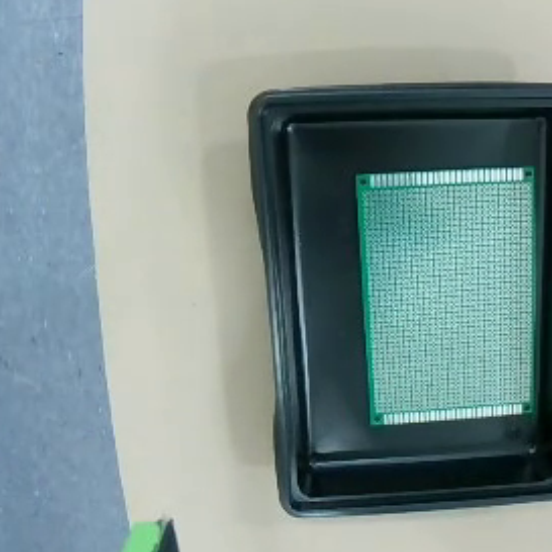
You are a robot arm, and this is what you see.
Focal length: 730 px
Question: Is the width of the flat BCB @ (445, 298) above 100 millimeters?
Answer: No

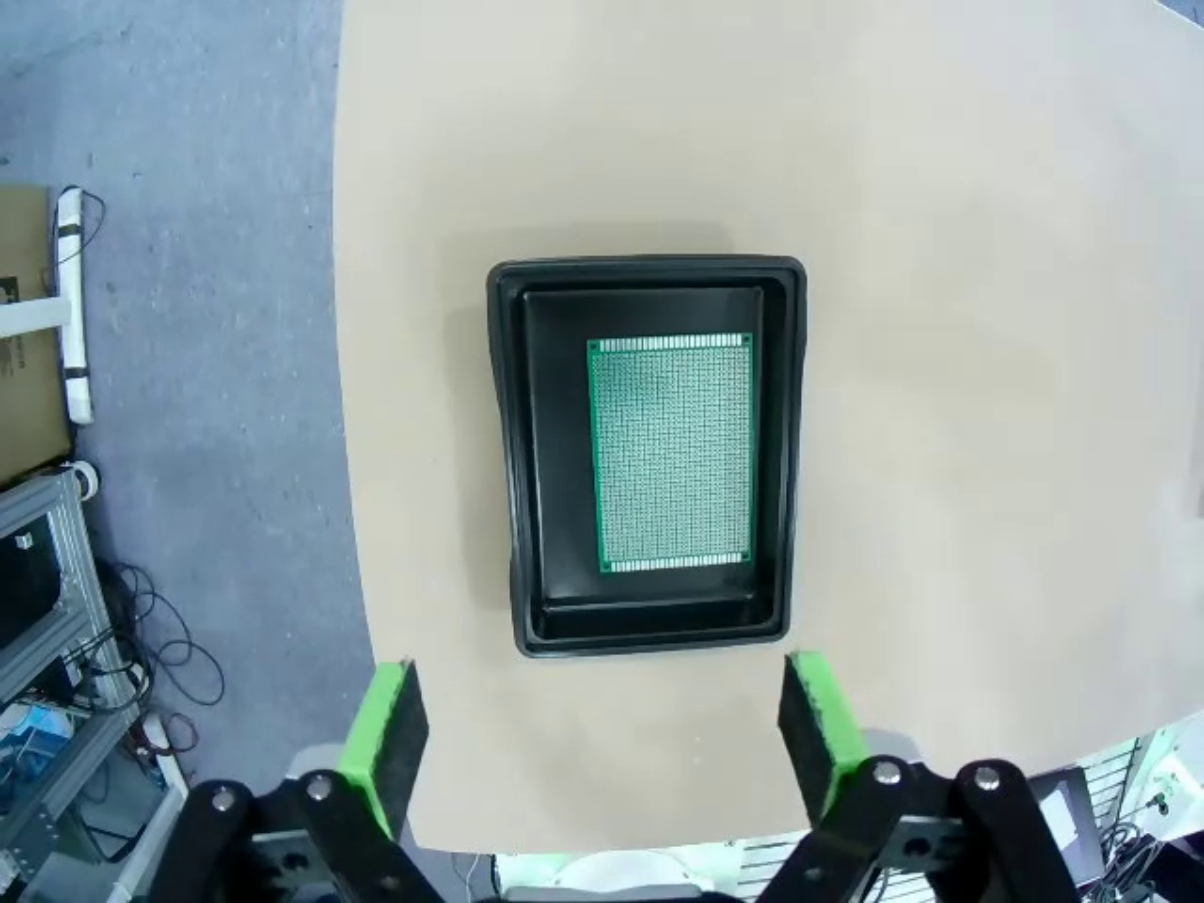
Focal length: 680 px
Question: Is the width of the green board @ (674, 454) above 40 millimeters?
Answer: Yes

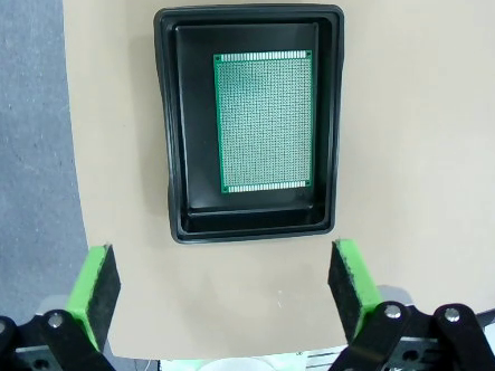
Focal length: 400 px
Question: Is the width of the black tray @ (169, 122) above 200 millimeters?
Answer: No

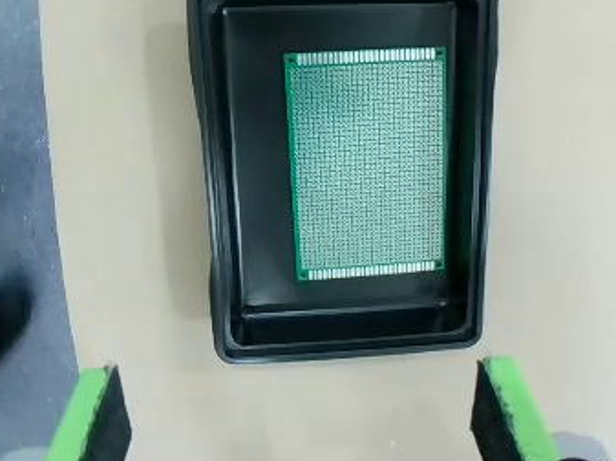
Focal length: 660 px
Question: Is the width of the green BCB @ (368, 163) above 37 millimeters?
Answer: Yes

